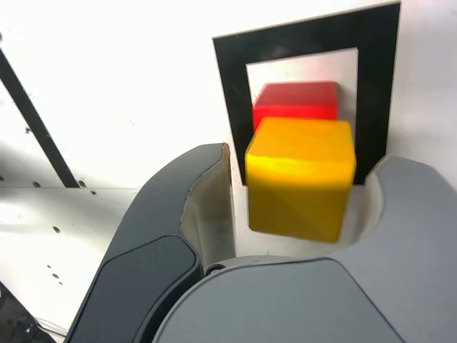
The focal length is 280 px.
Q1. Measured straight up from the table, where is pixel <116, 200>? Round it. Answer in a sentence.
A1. Measured up from the table, pixel <116, 200> is at 0 inches.

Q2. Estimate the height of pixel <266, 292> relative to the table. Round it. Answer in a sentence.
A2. Relative to the table, the height of pixel <266, 292> is 5 inches.

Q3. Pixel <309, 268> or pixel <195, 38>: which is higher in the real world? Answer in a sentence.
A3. The one that's higher is pixel <309, 268>.

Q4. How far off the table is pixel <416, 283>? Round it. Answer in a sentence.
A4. Relative to the table, the height of pixel <416, 283> is 5 inches.

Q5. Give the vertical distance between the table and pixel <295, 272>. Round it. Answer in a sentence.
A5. Measured up from the table, pixel <295, 272> is at 5 inches.

